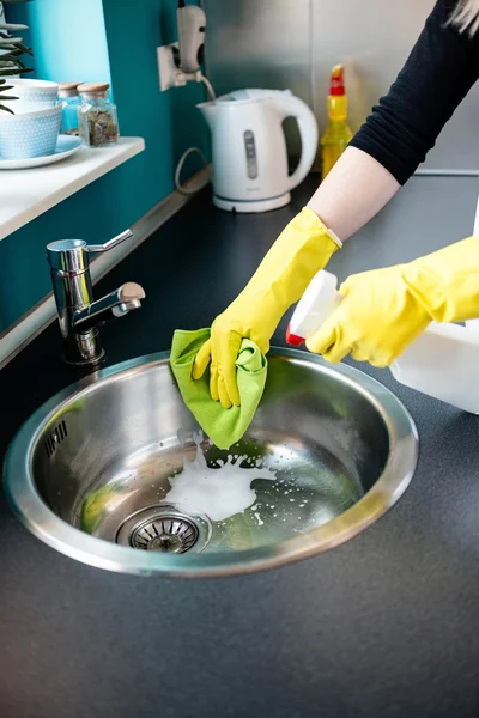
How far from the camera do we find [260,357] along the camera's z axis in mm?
1011

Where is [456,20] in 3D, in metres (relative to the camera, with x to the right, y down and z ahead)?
(0.31, -0.48, 1.06)

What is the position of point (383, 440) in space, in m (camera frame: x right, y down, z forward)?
(0.18, 0.10, 0.94)

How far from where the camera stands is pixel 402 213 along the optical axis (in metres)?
1.69

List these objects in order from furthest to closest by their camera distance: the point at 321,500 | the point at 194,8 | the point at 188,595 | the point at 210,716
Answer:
the point at 194,8 → the point at 321,500 → the point at 188,595 → the point at 210,716

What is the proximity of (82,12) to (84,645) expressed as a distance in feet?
3.80

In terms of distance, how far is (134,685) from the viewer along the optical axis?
601mm

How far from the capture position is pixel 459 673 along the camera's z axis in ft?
1.95

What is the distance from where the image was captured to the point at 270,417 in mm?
1161

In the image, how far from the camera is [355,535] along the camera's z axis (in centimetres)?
74

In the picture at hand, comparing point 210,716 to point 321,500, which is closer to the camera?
point 210,716

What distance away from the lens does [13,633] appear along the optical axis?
25.9 inches

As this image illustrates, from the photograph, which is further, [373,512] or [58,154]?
[58,154]

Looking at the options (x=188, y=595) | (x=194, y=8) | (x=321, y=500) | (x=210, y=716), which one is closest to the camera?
(x=210, y=716)

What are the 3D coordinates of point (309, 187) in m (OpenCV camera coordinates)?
(0.18, -0.45, 1.94)

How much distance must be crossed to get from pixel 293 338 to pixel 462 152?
1223 mm

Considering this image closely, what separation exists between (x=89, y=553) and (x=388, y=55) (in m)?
1.58

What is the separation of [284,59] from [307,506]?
1328 millimetres

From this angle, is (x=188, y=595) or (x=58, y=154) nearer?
(x=188, y=595)

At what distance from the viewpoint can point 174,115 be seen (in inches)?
71.6

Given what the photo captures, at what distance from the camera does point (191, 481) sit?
111cm

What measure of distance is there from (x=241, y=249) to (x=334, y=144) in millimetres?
529

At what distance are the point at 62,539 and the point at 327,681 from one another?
1.00 feet
